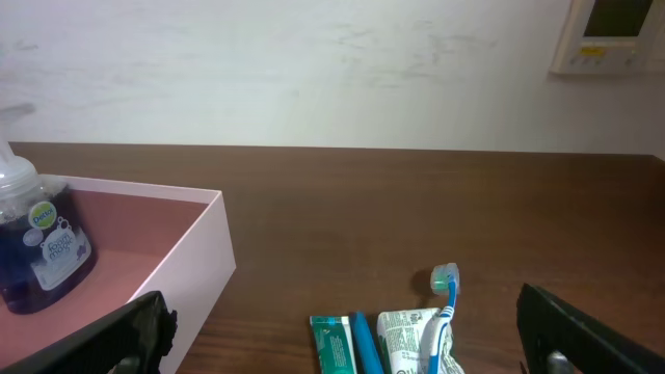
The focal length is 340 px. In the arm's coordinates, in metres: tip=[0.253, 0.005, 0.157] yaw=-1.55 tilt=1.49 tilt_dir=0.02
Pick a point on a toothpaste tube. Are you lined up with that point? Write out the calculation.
Toothpaste tube: at (330, 327)
Spot straight below the gripper: below the picture
Error right in the picture ≈ 0.001 m
Error up in the picture ≈ 0.118 m
Picture right, in the arm's axes = (cos(yaw), sin(yaw)) = (cos(-1.55), sin(-1.55)) = (0.021, -1.000)
Picture up, in the arm's axes = (-sin(yaw), cos(yaw)) = (1.000, 0.021)
Move = error right × picture right + error up × picture up = 0.001 × (0.021, -1.000) + 0.118 × (1.000, 0.021) = (0.118, 0.001) m
Goal = tip + move = (0.253, 0.005) + (0.118, 0.001) = (0.371, 0.006) m
Length of the move = √(0.118² + 0.001²) = 0.118 m
Lined up (within 0.02 m)? 0.118 ≥ 0.02, so no
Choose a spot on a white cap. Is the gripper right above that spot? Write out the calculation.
White cap: at (19, 178)
Spot straight below the gripper: below the picture
Error right in the picture ≈ -0.249 m
Error up in the picture ≈ 0.168 m
Picture right, in the arm's axes = (cos(yaw), sin(yaw)) = (cos(-1.55), sin(-1.55)) = (0.021, -1.000)
Picture up, in the arm's axes = (-sin(yaw), cos(yaw)) = (1.000, 0.021)
Move = error right × picture right + error up × picture up = -0.249 × (0.021, -1.000) + 0.168 × (1.000, 0.021) = (0.163, 0.253) m
Goal = tip + move = (0.253, 0.005) + (0.163, 0.253) = (0.416, 0.258) m
Length of the move = √(0.163² + 0.253²) = 0.301 m
Lined up (within 0.02 m)? 0.301 ≥ 0.02, so no
